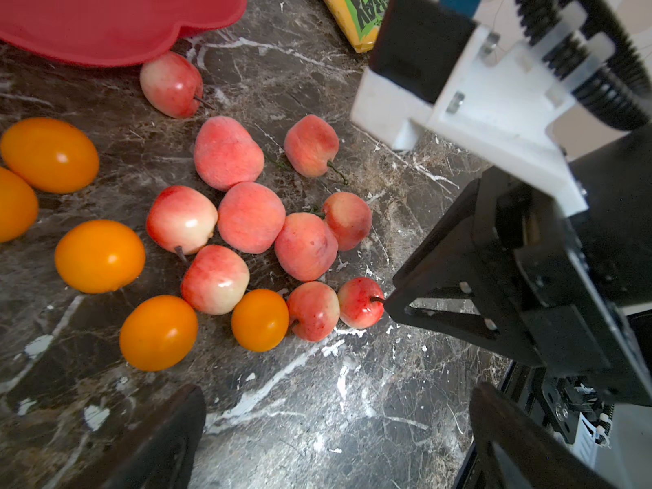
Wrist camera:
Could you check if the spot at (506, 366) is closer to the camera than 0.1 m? No.
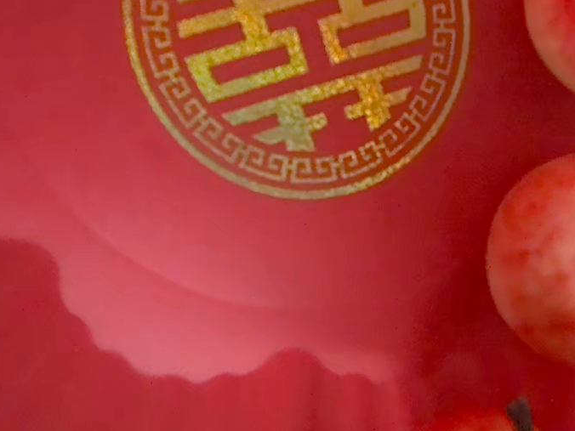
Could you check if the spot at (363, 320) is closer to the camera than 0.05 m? No.
